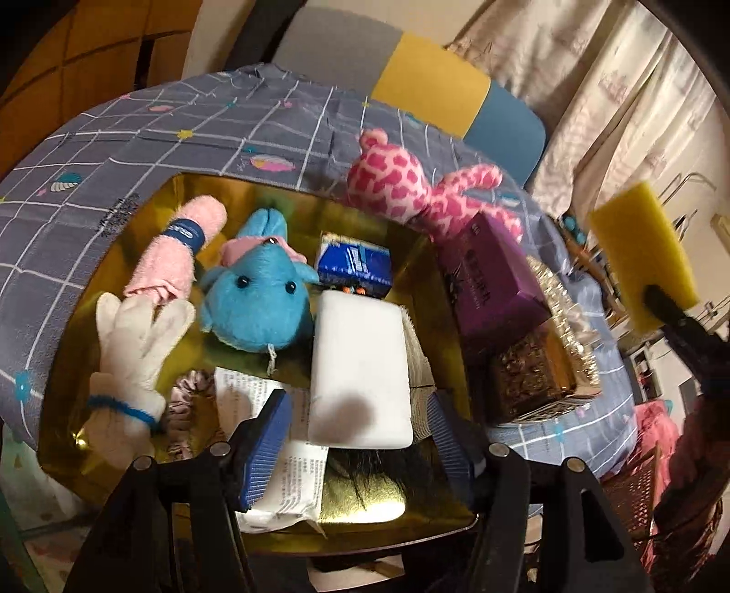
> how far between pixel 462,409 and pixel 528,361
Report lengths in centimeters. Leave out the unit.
8.5
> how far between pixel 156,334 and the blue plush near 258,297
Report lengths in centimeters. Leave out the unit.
7.4
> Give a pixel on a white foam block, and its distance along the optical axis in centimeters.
361,370, 16.0 centimeters
